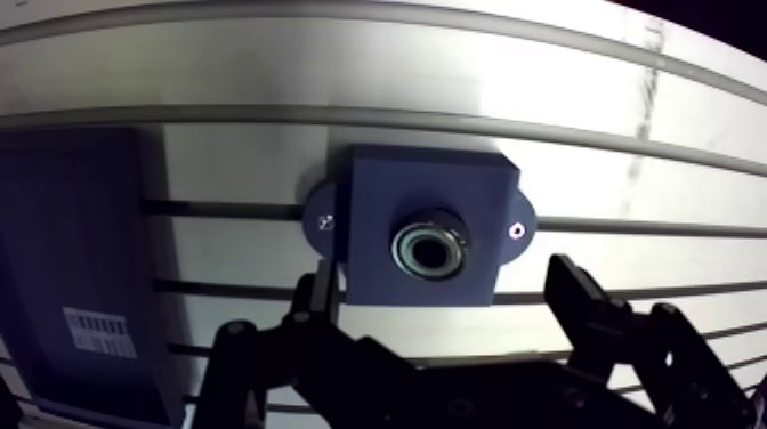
Along the viewing direction, how far away is the bearing? Use cm. Tell me briefly. -> 19.6 cm or so.
I'm about to grab the blue housing. How wide is it? Use cm. Tell me briefly. -> Around 7.7 cm across.
I'm curious how long the blue housing is. Use cm. Tell me briefly. -> close to 11.9 cm
If you stretched a string from the slotted table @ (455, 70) straight to the dark tray @ (69, 228), how long would it be? Use cm. Tell me briefly. -> Approximately 22.4 cm.
